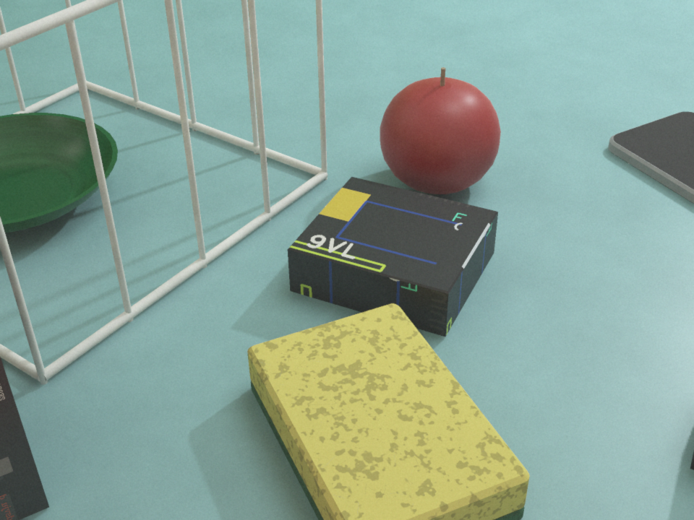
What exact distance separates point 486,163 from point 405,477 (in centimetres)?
22.5

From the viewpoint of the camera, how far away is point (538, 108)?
0.617 meters

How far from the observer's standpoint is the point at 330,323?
1.329 ft

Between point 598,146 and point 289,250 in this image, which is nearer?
point 289,250

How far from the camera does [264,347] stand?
39.4 centimetres

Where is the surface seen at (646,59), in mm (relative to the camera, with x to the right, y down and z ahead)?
(221, -148, 676)

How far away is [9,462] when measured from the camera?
13.22 inches

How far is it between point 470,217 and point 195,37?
34.7cm

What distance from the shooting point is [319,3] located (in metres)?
0.482

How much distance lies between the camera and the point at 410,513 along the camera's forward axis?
1.061ft

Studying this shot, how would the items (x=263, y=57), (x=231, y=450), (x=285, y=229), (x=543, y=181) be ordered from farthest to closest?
(x=263, y=57)
(x=543, y=181)
(x=285, y=229)
(x=231, y=450)

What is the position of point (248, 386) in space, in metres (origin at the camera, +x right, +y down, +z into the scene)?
(-0.044, 0.057, 0.410)

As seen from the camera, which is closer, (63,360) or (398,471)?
(398,471)

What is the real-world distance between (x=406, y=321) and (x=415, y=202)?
0.092 metres

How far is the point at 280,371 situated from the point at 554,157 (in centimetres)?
26.5

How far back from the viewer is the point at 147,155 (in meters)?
0.574

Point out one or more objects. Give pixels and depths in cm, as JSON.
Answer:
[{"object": "box", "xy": [394, 253], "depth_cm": 44.2}]

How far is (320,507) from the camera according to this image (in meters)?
0.342
